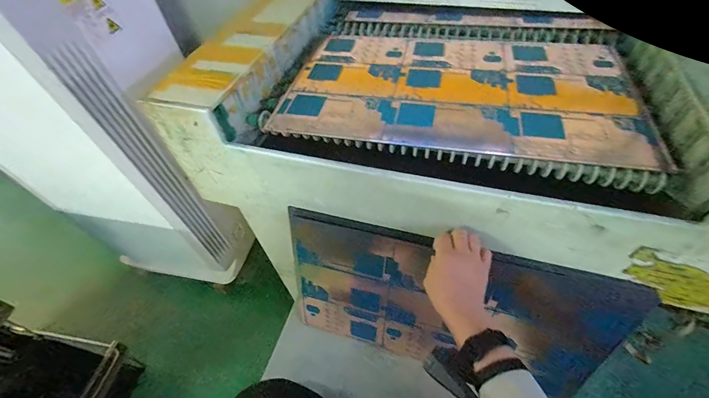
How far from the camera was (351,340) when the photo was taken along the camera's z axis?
34.69 inches

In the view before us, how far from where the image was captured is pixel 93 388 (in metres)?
1.073

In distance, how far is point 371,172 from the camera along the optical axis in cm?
51.8

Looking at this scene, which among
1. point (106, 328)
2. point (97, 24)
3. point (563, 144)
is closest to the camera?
point (563, 144)

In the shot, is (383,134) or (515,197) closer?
(515,197)

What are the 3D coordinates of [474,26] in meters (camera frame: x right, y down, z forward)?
(0.294, -0.423, 0.791)

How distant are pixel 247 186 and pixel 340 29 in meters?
0.498

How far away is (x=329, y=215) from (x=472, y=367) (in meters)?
0.361

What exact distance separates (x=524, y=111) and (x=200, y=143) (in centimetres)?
58.1

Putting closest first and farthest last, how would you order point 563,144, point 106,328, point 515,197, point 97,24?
point 515,197, point 563,144, point 97,24, point 106,328

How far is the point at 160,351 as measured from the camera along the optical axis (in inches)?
61.96

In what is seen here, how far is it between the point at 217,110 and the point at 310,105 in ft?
0.546

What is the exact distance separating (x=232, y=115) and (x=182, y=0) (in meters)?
0.984

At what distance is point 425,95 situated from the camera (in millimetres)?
611

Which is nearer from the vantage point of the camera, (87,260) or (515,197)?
(515,197)

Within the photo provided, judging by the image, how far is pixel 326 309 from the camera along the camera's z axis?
0.785 metres

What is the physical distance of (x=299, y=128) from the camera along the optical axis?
1.890 feet

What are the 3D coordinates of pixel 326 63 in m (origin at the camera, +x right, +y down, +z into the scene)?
(-0.061, -0.300, 0.713)

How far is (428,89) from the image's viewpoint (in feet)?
2.038

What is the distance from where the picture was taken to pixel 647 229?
0.418 m

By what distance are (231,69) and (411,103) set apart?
0.339 m

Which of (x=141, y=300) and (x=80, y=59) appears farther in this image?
(x=141, y=300)

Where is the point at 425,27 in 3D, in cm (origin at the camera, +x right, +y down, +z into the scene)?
(17.8, -43.1, 81.0)
